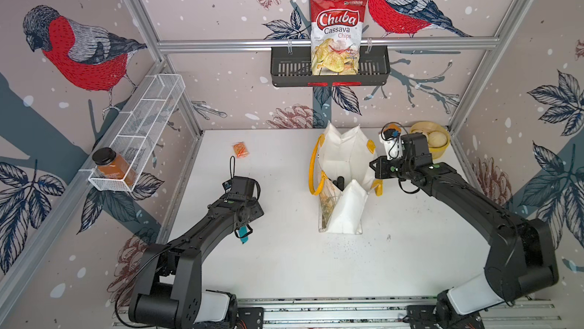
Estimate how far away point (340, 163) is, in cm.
109.6
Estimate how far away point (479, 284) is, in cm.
54.4
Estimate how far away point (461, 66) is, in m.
1.06
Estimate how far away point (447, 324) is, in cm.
66.6
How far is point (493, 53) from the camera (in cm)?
96.2
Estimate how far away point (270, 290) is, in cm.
82.0
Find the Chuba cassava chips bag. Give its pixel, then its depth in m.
(335, 25), 0.866 m
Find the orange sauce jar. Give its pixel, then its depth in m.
(108, 163), 0.609 m
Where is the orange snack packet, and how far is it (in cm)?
(241, 150), 113.4 cm
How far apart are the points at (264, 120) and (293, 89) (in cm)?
21.5
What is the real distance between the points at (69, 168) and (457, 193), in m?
0.89
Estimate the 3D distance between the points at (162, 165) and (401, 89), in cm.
101.1
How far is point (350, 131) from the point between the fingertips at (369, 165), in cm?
13.0
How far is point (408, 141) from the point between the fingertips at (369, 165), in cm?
21.5
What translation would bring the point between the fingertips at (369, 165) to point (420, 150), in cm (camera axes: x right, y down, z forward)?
8.7, -4.8, -20.6
